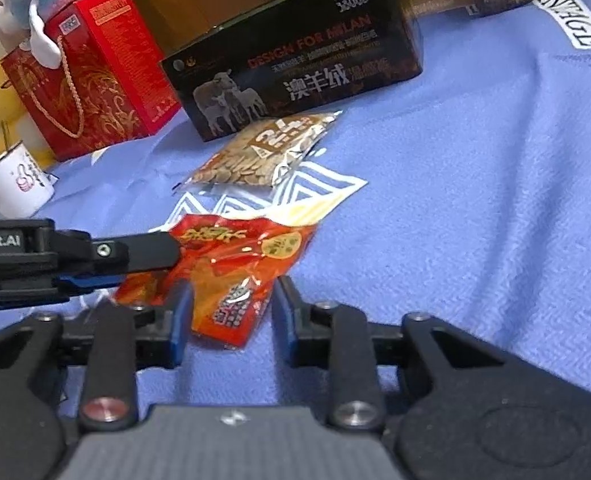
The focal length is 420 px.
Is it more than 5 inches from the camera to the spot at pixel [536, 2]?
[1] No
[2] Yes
2
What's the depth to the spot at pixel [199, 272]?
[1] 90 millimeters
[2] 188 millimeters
2
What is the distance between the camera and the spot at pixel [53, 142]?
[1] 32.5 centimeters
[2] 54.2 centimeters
2
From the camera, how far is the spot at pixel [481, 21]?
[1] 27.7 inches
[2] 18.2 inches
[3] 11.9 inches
3
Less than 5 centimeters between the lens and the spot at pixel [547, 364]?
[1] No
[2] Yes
1
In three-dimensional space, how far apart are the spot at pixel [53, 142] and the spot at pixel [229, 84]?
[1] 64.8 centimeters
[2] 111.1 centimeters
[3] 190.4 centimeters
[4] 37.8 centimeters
4
